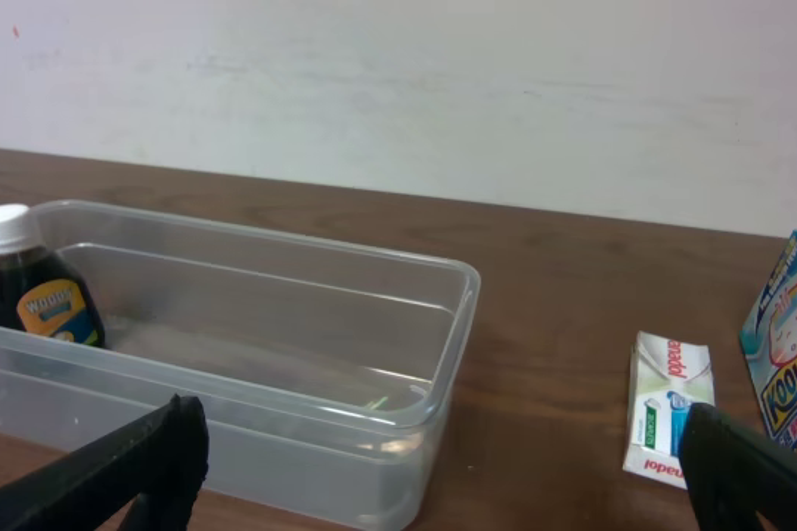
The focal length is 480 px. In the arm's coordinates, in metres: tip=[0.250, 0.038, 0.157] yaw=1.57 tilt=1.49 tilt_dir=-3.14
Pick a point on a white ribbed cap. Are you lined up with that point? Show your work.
White ribbed cap: at (6, 226)
Going straight down, the gripper lands: below the picture
Gap right in the picture ≈ -0.259 m
Gap up in the picture ≈ 0.186 m
Picture right, in the arm's axes = (cos(yaw), sin(yaw)) = (cos(1.57), sin(1.57)) = (0.001, 1.000)
Picture up, in the arm's axes = (-sin(yaw), cos(yaw)) = (-1.000, 0.001)
Move = gap right × picture right + gap up × picture up = -0.259 × (0.001, 1.000) + 0.186 × (-1.000, 0.001) = (-0.186, -0.259) m
New position = tip + move = (0.250, 0.038) + (-0.186, -0.259) = (0.064, -0.221) m
Length of the move = √((-0.186)² + (-0.259)²) = 0.319 m
Lined up (within 0.02 m)? 0.319 ≥ 0.02, so no
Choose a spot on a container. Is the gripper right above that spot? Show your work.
Container: at (294, 326)
Going straight down, the gripper lands: below the picture
Gap right in the picture ≈ -0.110 m
Gap up in the picture ≈ 0.216 m
Picture right, in the arm's axes = (cos(yaw), sin(yaw)) = (cos(1.57), sin(1.57)) = (0.001, 1.000)
Picture up, in the arm's axes = (-sin(yaw), cos(yaw)) = (-1.000, 0.001)
Move = gap right × picture right + gap up × picture up = -0.110 × (0.001, 1.000) + 0.216 × (-1.000, 0.001) = (-0.216, -0.110) m
New position = tip + move = (0.250, 0.038) + (-0.216, -0.110) = (0.034, -0.072) m
Length of the move = √((-0.216)² + (-0.110)²) = 0.242 m
Lined up (within 0.02 m)? 0.242 ≥ 0.02, so no
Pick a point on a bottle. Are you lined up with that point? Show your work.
Bottle: at (39, 294)
Going straight down, the gripper lands: below the picture
Gap right in the picture ≈ -0.256 m
Gap up in the picture ≈ 0.183 m
Picture right, in the arm's axes = (cos(yaw), sin(yaw)) = (cos(1.57), sin(1.57)) = (0.001, 1.000)
Picture up, in the arm's axes = (-sin(yaw), cos(yaw)) = (-1.000, 0.001)
Move = gap right × picture right + gap up × picture up = -0.256 × (0.001, 1.000) + 0.183 × (-1.000, 0.001) = (-0.183, -0.256) m
New position = tip + move = (0.250, 0.038) + (-0.183, -0.256) = (0.067, -0.218) m
Length of the move = √((-0.183)² + (-0.256)²) = 0.315 m
Lined up (within 0.02 m)? 0.315 ≥ 0.02, so no
